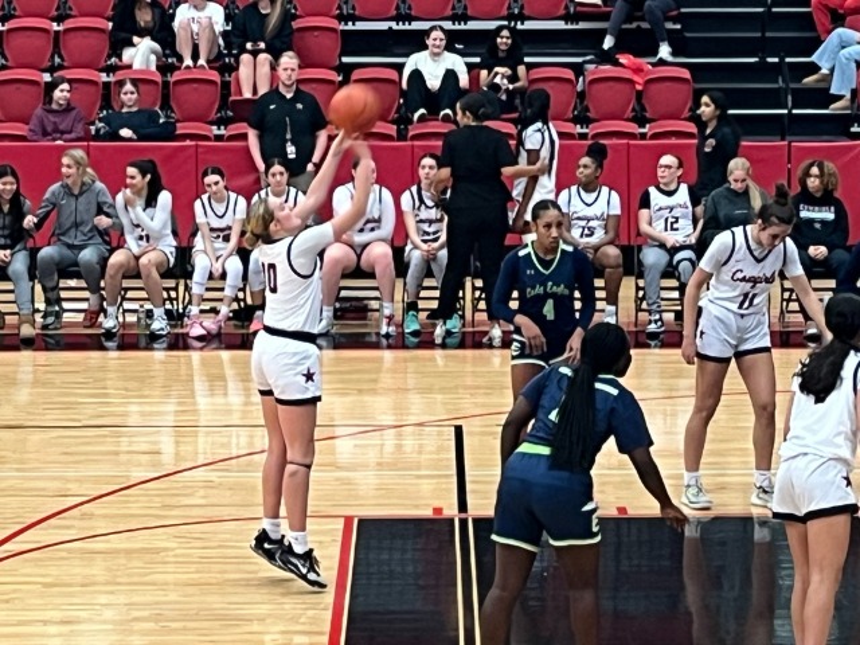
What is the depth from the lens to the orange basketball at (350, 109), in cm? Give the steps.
Edge pixels: (327, 111), (380, 111)
Actual size across the view ≈ 23.7 cm
Size in pixels = 380 - 327 = 53 px
Focal length ≈ 1700 px
Distance from the camera = focal length × actual size / size in pixels = 1700 × 23.7 / 53 = 760.2 cm
